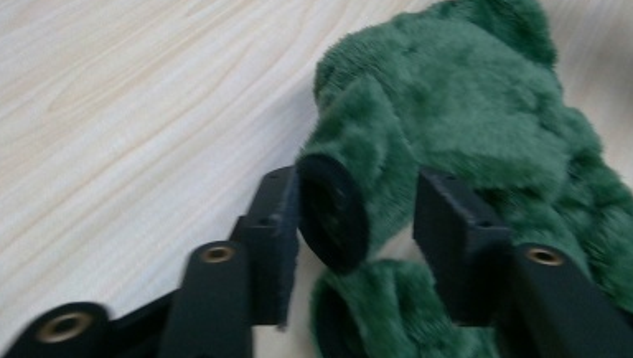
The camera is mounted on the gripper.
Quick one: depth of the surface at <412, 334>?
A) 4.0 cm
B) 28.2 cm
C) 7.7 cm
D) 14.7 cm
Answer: D)
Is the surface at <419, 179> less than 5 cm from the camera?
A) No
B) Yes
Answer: A)
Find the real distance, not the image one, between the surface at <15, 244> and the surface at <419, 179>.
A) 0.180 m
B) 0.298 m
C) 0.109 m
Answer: A)
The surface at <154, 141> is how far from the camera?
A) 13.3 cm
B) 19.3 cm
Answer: B)
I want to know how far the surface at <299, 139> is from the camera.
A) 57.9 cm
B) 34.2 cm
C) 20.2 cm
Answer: C)
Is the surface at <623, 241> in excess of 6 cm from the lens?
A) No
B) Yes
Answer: B)
